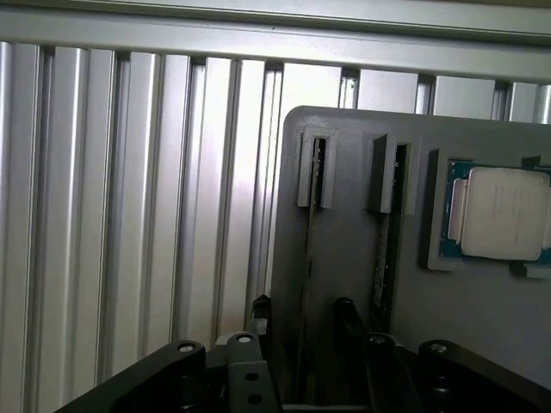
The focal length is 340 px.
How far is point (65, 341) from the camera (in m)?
0.186
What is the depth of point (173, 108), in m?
0.180
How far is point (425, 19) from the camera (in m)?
0.173
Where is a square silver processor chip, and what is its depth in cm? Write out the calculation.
Location: (508, 200)
Opposite edges: (499, 259), (511, 169)
Size in pixels = sqrt((511 - 499)**2 + (259 - 169)**2) = 91 px
Real size ~ 4.2 cm
Distance from the camera = focal length * real size / size in pixels = 340 * 4.2 / 91 = 15.7 cm
